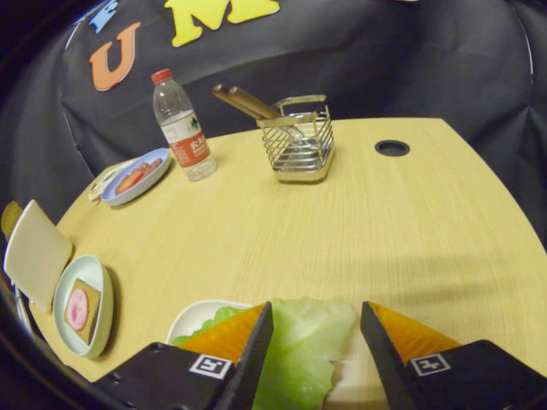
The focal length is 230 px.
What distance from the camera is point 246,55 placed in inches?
19.09

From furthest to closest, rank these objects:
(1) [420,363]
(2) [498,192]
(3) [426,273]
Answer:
(2) [498,192]
(3) [426,273]
(1) [420,363]

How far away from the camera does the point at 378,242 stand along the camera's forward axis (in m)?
0.193

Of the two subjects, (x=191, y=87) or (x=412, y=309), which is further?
(x=191, y=87)

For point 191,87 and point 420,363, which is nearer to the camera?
point 420,363

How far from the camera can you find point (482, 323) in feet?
0.295

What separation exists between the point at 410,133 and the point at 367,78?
0.271 metres

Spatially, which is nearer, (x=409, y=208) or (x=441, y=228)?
(x=441, y=228)

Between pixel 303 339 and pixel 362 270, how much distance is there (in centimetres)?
8.9

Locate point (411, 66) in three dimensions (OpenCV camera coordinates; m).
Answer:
(0.326, -0.422, 0.392)

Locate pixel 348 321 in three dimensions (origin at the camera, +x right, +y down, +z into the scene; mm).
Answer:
(46, 91, 128)

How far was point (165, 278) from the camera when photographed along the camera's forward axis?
230mm

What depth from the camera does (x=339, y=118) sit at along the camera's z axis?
56.7cm

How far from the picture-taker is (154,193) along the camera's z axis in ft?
1.382

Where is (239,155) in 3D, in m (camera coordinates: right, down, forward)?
(-0.070, -0.109, 0.430)

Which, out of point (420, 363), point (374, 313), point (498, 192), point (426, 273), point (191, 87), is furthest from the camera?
point (191, 87)

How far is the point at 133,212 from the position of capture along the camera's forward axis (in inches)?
15.25

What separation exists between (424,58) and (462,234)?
1.801 ft

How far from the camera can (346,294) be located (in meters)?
0.163

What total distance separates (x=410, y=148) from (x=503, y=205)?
178mm

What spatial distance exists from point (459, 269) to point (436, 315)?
5.5 centimetres

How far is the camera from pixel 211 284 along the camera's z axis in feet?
0.687

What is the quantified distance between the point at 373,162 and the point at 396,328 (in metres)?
0.261
